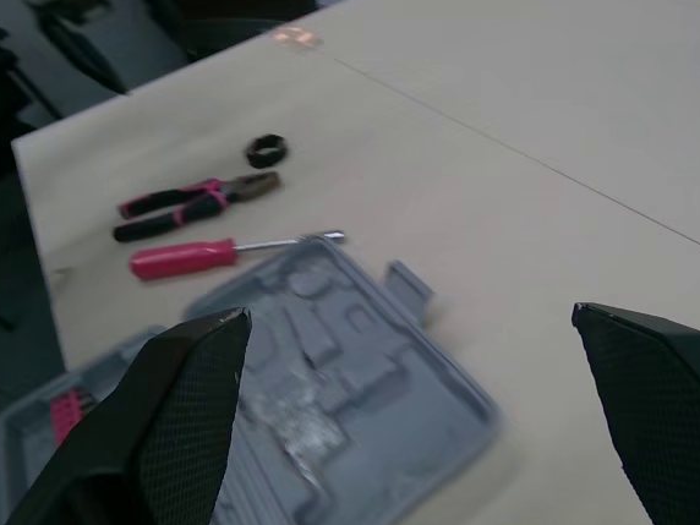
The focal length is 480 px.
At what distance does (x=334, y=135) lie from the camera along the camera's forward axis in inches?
19.57

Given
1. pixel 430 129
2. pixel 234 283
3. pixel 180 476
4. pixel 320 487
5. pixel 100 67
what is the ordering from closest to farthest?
pixel 180 476
pixel 320 487
pixel 234 283
pixel 100 67
pixel 430 129

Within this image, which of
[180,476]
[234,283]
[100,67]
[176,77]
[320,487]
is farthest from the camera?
[176,77]

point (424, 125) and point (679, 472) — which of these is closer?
point (679, 472)

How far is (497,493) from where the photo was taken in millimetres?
229

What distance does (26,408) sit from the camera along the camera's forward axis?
30.5 cm

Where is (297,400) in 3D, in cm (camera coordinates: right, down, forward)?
(-3.1, 8.2, 28.4)

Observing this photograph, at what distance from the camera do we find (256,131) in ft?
1.752

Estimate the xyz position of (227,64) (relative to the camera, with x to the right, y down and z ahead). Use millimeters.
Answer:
(-172, -278, 686)

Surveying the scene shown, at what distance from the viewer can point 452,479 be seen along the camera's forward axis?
0.234m

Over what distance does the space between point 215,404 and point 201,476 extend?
0.012 metres

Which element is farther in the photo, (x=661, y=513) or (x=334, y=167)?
(x=334, y=167)

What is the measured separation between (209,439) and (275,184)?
0.382m

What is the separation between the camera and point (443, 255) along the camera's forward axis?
0.346 metres

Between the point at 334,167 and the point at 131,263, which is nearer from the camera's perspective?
the point at 131,263

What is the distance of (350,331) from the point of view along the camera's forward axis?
309 mm

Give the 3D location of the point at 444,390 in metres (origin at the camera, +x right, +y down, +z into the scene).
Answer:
(0.053, 0.072, 0.265)

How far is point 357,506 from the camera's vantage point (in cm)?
23.5

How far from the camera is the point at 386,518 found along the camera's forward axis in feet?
0.726

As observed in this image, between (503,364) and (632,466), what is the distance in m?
0.202

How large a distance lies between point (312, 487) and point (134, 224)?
11.52 inches

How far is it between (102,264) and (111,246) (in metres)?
0.023

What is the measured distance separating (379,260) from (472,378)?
0.407 ft
